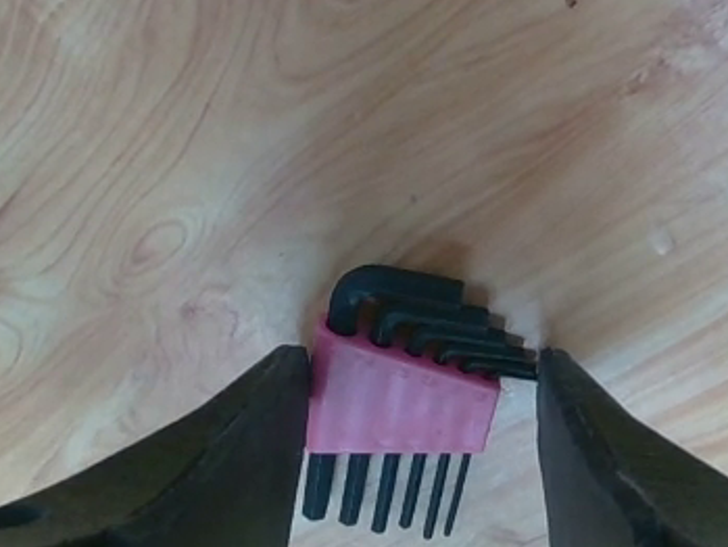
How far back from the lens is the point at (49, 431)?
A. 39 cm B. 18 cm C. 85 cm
B
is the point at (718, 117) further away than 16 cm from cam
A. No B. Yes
A
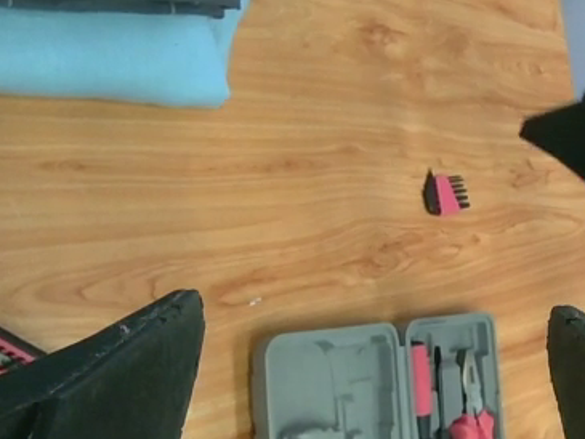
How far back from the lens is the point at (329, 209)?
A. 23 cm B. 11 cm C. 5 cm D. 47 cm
D
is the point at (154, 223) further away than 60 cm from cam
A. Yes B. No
B
